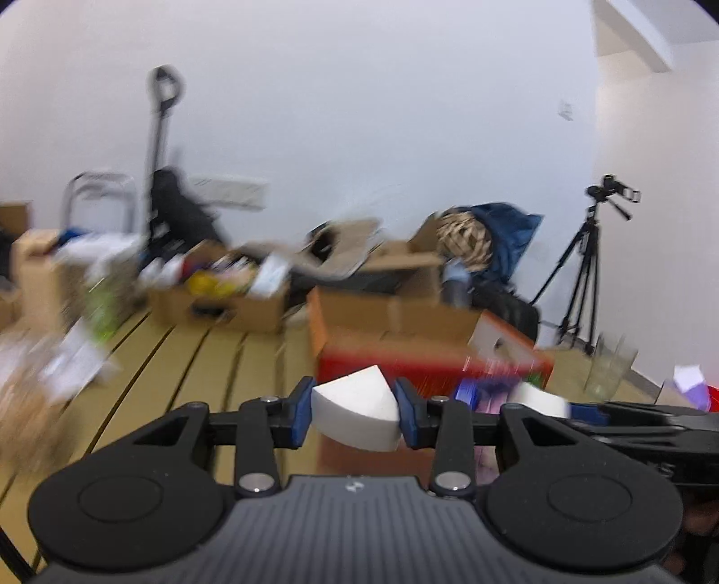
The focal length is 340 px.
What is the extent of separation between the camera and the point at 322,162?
1.015 m

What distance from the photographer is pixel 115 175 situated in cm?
85.9

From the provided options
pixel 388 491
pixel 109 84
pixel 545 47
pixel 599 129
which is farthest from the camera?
pixel 599 129

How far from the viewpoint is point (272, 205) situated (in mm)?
1027

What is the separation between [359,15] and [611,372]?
1.269m

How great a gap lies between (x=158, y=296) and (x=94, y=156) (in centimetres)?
87.2

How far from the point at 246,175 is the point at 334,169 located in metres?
0.286

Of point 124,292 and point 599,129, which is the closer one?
point 124,292

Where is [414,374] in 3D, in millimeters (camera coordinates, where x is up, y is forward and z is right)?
(-82, 364, 65)

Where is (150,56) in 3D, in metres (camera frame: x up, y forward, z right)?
(0.841, 0.752, -0.707)

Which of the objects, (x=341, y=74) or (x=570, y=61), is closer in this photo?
(x=341, y=74)

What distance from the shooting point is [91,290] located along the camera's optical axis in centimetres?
35.4

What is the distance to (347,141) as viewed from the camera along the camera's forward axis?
3.306 feet

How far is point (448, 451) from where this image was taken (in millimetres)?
72

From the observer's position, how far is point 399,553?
1.62 inches

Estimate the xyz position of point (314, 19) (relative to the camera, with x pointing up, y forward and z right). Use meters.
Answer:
(0.962, 0.837, -0.142)

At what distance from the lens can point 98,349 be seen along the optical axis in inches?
13.43

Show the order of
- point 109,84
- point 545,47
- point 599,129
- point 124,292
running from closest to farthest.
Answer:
1. point 124,292
2. point 109,84
3. point 545,47
4. point 599,129

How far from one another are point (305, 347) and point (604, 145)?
173.8 cm

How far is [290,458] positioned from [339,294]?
1.063 ft

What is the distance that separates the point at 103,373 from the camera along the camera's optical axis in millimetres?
309

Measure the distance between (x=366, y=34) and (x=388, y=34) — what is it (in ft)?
0.265

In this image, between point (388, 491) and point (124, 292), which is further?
point (124, 292)
